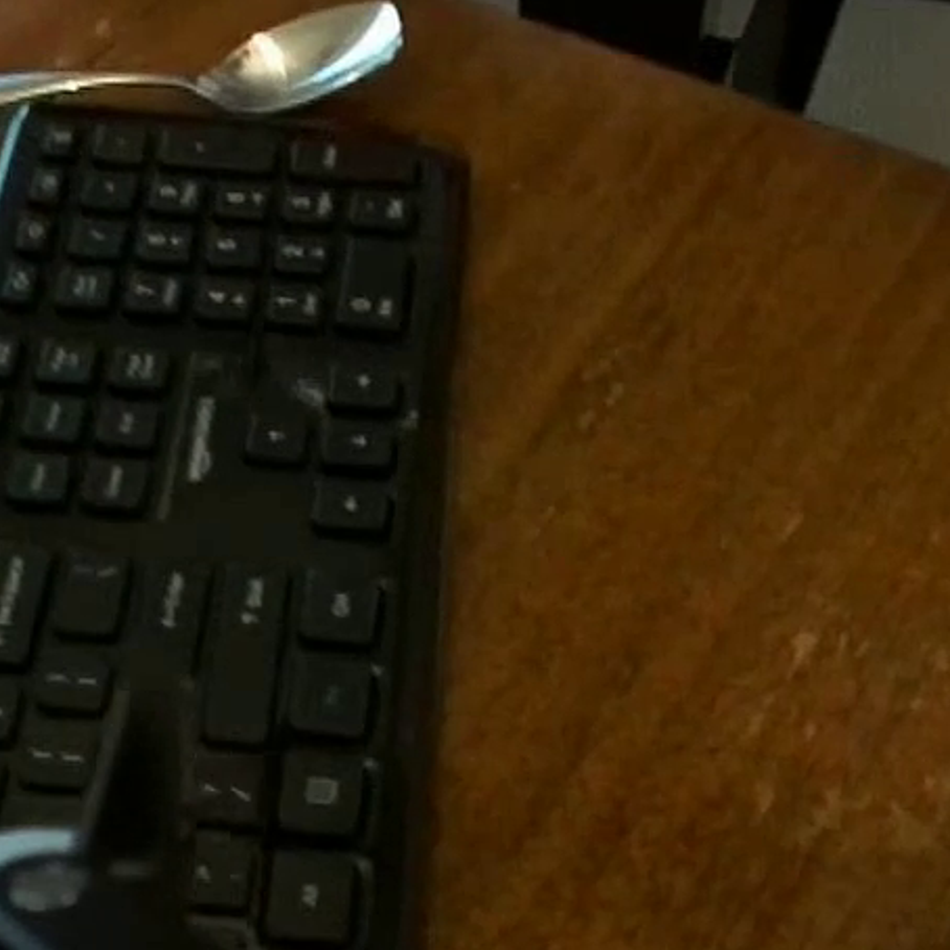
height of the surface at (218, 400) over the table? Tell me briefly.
It's 0.018 m up.
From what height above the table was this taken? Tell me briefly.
The camera is at 0.319 m.
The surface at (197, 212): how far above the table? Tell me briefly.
It's 0.021 m up.
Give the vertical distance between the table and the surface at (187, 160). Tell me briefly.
Its height is 0.022 m.
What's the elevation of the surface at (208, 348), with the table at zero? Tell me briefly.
Its height is 0.018 m.
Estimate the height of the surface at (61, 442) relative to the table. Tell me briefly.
Its height is 0.023 m.
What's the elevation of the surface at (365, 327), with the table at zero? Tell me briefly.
Its height is 0.018 m.
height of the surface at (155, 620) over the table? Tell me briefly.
Its height is 0.021 m.
